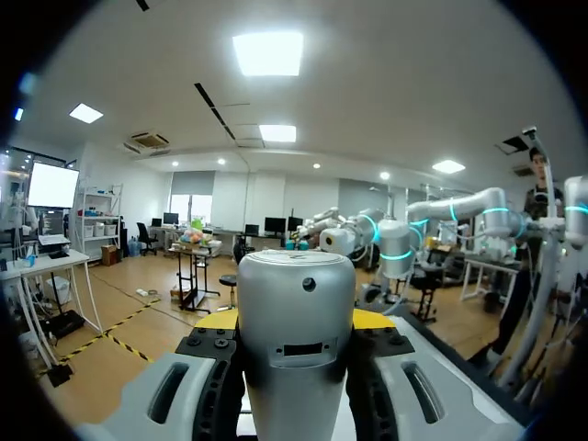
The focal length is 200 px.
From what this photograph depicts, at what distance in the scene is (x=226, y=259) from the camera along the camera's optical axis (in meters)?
4.823

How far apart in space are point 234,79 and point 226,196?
337.2cm

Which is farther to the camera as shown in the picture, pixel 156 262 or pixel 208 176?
pixel 208 176

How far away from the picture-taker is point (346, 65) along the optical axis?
1.351m

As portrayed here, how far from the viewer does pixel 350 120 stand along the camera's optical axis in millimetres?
2475

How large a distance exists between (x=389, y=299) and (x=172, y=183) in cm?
563.5

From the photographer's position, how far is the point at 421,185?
432.2cm

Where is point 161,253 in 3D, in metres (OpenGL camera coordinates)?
(-3.660, -0.685, -4.223)

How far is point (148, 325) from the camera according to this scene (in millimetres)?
1335

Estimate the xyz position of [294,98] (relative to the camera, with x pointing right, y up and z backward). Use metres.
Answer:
(-0.051, 1.602, -2.040)

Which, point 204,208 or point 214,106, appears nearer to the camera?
point 214,106

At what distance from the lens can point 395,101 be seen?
1.781m

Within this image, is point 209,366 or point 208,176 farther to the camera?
point 208,176

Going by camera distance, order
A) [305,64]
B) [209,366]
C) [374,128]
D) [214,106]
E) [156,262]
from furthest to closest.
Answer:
[156,262], [374,128], [214,106], [305,64], [209,366]

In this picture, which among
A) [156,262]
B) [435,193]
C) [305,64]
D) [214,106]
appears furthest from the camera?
[435,193]

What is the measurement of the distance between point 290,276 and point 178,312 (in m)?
2.406

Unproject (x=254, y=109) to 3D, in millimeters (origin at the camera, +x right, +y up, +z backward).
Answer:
(-617, 1633, -2294)

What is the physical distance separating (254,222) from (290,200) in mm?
1052

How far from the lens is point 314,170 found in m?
4.714

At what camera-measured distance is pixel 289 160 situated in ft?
13.814

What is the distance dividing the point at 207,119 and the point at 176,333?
2908mm

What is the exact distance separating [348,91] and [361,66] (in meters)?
0.461

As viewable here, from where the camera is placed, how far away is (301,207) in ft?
15.581
